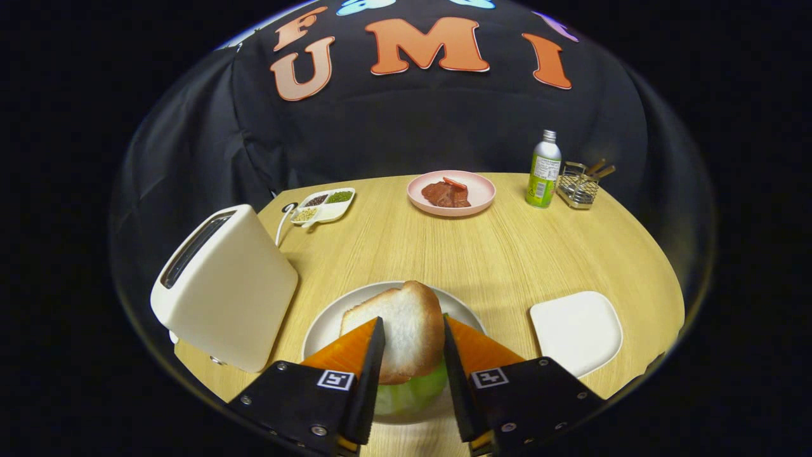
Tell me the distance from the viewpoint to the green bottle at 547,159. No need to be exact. 326 millimetres.
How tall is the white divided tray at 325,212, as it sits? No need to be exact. 21 millimetres.
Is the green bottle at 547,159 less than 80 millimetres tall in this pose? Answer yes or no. No.
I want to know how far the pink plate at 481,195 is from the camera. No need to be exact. 469 millimetres.
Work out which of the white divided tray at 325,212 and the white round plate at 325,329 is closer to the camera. The white round plate.
